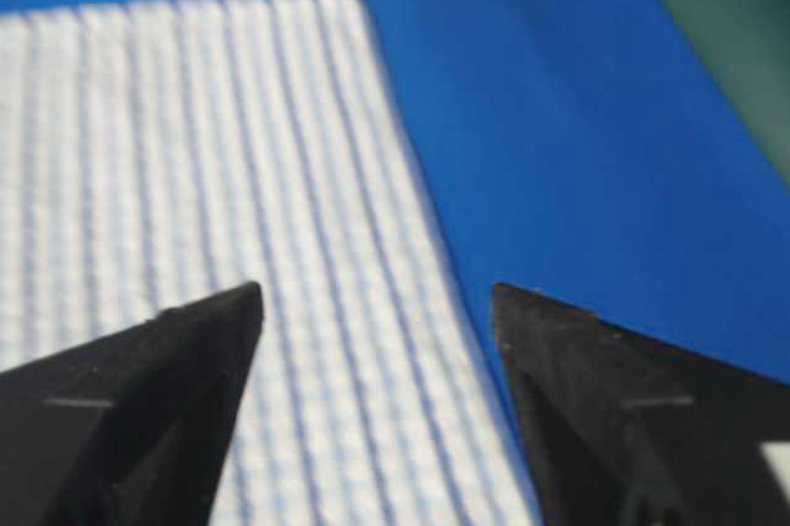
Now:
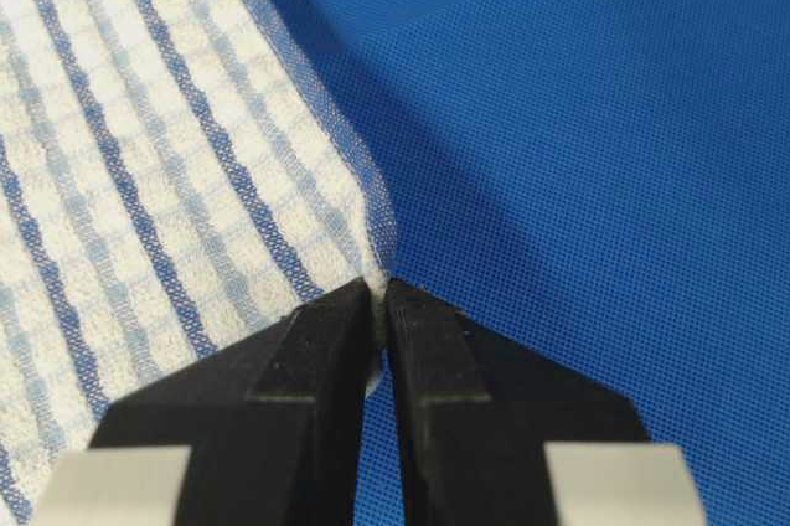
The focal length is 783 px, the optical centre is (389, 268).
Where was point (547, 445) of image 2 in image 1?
on the gripper
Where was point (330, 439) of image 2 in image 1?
on the gripper
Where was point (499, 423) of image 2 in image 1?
on the gripper
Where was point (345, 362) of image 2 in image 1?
on the gripper
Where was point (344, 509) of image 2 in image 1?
on the gripper
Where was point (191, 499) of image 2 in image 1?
on the gripper
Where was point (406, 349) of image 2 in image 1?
on the gripper
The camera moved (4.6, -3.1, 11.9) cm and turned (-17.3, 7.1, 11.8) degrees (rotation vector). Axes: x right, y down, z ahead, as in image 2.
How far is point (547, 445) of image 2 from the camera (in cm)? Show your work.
Same point in image 1: it moves with the camera, so can't triangulate
Depth by eye ≈ 7.5 cm
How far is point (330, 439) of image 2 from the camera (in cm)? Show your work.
Same point in image 1: it moves with the camera, so can't triangulate
Depth by eye ≈ 9.7 cm
